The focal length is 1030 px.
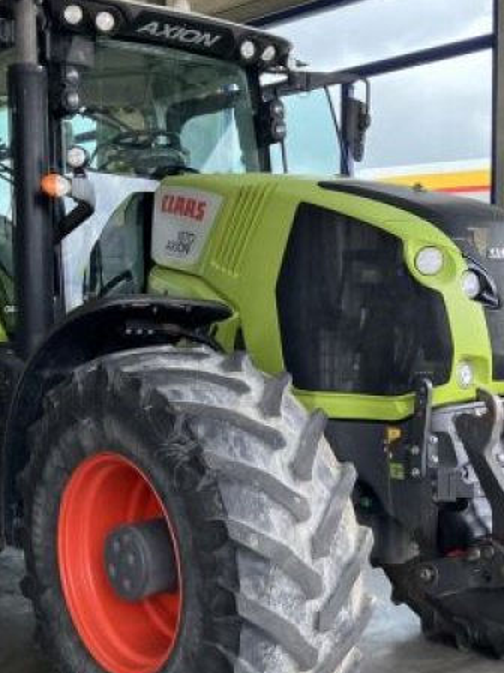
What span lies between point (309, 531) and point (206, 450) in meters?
0.31

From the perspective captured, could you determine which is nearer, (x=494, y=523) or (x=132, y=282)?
(x=494, y=523)

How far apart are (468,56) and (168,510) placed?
17.6ft

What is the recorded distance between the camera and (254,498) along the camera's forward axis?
7.98 ft

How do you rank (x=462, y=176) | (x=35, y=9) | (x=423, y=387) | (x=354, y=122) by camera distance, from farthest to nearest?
(x=462, y=176) > (x=354, y=122) > (x=35, y=9) > (x=423, y=387)

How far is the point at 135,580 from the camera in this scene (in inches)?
106

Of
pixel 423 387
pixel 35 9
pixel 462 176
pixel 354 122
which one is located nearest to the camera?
pixel 423 387

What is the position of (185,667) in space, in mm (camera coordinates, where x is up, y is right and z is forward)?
(-811, -163, 2488)

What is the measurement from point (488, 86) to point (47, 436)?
4929mm

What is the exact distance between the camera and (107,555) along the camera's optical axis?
109 inches

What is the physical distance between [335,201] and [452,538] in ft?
3.56

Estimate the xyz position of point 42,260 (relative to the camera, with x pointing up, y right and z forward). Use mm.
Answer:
(251, -690, 3415)

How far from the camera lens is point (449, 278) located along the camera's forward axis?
2891 millimetres

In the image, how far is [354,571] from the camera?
2468 millimetres

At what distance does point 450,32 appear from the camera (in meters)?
7.21

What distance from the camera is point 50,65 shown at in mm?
3438

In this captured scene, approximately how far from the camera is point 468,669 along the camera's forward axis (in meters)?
3.56

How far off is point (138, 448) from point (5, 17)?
178 cm

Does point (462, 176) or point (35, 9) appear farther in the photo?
point (462, 176)

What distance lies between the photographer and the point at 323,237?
3.01 metres

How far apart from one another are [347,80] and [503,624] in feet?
7.34

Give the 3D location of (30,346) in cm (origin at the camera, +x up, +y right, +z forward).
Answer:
(-4, -74, 343)
